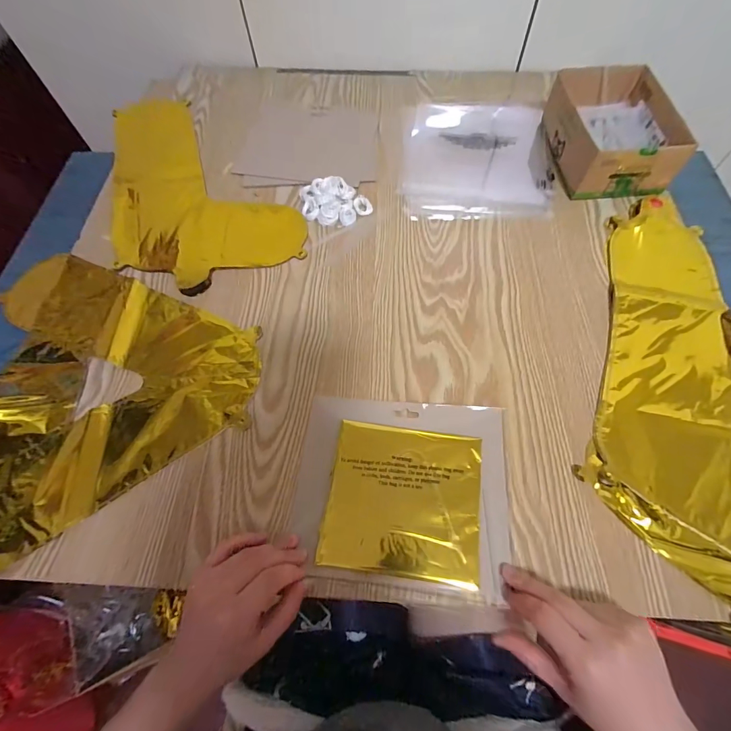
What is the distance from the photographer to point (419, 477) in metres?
0.351

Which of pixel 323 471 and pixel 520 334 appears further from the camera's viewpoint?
pixel 520 334

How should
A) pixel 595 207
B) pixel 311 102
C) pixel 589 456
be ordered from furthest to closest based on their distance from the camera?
pixel 311 102
pixel 595 207
pixel 589 456

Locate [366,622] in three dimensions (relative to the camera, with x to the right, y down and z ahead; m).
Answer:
(0.001, 0.304, 0.451)

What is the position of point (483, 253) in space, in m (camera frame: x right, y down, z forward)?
(0.150, -0.142, 0.482)

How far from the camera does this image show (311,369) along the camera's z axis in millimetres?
414

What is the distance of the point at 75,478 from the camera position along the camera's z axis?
363mm

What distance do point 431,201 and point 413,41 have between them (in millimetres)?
312

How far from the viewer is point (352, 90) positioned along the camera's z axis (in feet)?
2.140

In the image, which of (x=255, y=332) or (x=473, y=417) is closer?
(x=473, y=417)

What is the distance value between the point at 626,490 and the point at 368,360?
0.271 meters

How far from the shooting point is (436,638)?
438 mm

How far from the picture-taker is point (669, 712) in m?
0.257

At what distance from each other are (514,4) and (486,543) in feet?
2.545

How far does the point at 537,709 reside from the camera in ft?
1.305

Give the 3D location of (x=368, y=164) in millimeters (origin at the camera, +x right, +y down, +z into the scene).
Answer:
(5, -298, 565)

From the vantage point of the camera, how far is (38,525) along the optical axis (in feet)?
1.140

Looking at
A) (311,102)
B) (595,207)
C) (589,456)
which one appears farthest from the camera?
(311,102)

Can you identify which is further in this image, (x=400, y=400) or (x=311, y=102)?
(x=311, y=102)

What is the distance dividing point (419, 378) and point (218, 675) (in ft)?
0.964

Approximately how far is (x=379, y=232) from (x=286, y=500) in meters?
0.347

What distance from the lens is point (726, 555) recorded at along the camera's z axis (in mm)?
319

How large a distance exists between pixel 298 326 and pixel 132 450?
8.28 inches
